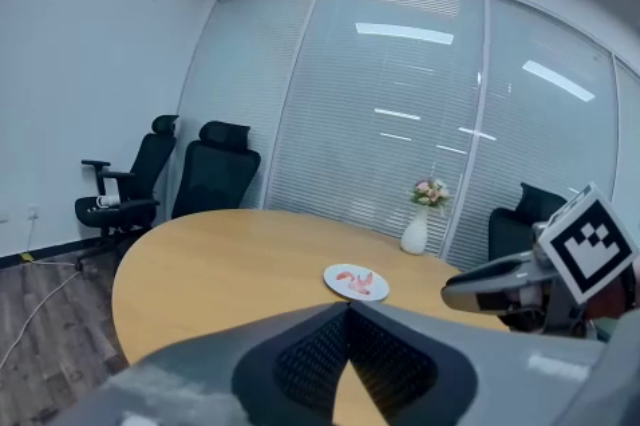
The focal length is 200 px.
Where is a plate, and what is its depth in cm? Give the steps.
Position in the image: (356, 281)
Edges: (322, 275), (388, 290)
Span in pixels = √((388 − 322)² + (290 − 275)²) = 68 px
Actual span ≈ 15.3 cm
Distance from the camera = focal length × actual span ÷ span in pixels = 200 × 15.3 ÷ 68 = 45.0 cm
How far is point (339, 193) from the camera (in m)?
1.07
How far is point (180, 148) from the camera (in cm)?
137.4
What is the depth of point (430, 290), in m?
0.48
